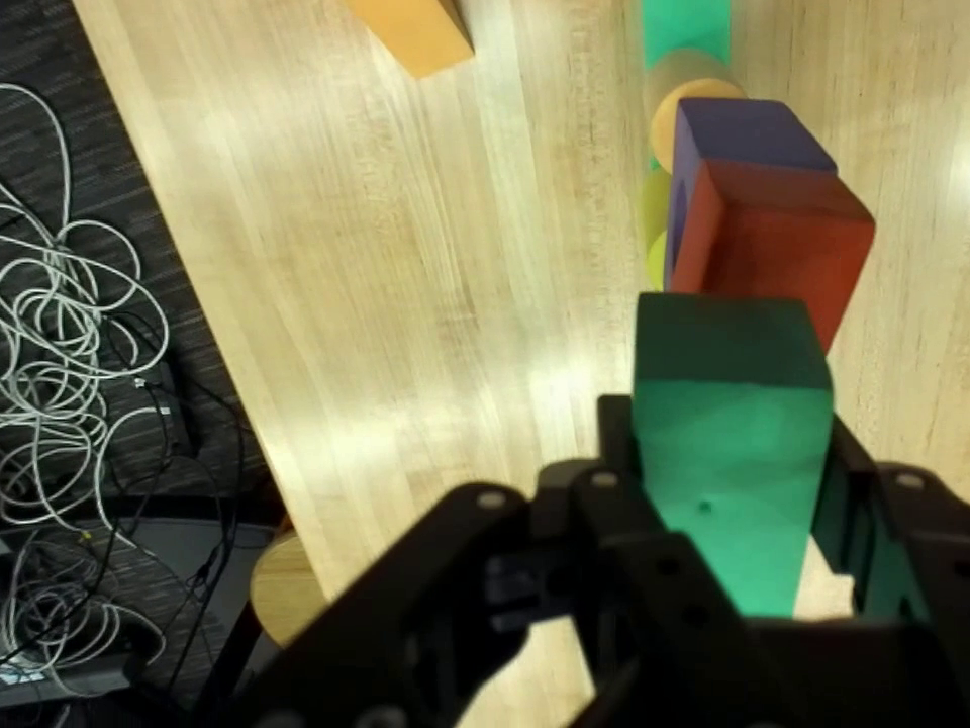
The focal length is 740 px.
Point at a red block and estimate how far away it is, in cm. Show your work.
Position in the image: (777, 241)
Edge pixels: (689, 208), (859, 274)
Span in the image = sqrt((859 - 689)^2 + (274 - 208)^2) = 182 px
True span: about 4.5 cm
Distance from the camera = focal length * true span / span in the image = 740 * 4.5 / 182 = 18.3 cm
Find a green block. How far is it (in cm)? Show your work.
Position in the image: (732, 390)
Edge pixels: (640, 451), (824, 460)
Span in the image = sqrt((824 - 640)^2 + (460 - 451)^2) = 184 px
True span: about 3.6 cm
Distance from the camera = focal length * true span / span in the image = 740 * 3.6 / 184 = 14.5 cm
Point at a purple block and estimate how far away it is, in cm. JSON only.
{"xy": [741, 129], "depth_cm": 22.5}
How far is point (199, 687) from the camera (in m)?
1.960
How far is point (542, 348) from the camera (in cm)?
49.5
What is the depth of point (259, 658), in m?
1.858
